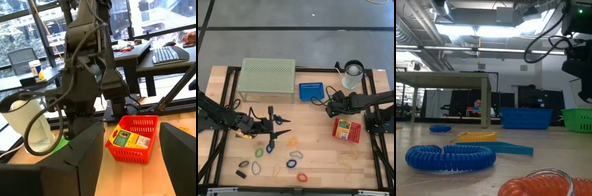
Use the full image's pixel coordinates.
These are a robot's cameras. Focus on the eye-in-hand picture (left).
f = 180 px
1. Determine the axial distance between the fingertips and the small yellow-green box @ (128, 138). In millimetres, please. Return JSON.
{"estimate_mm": 321}
